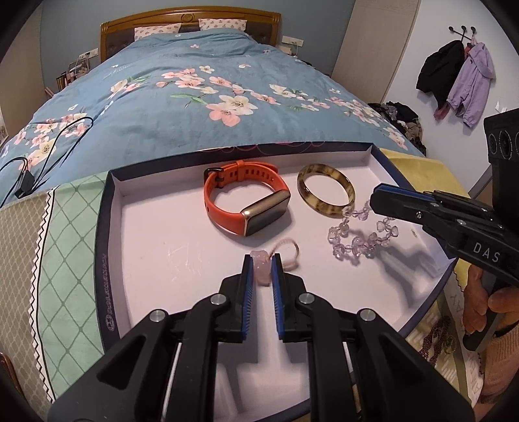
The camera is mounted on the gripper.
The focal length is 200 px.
Operator: To pick up the orange smartwatch at [255, 217], how wide is it across?
Robot: About 65 millimeters across.
Operator: Using depth, how far is the blue floral bedspread at [172, 94] from the orange smartwatch at [255, 217]?
Robot: Estimated: 403 millimeters.
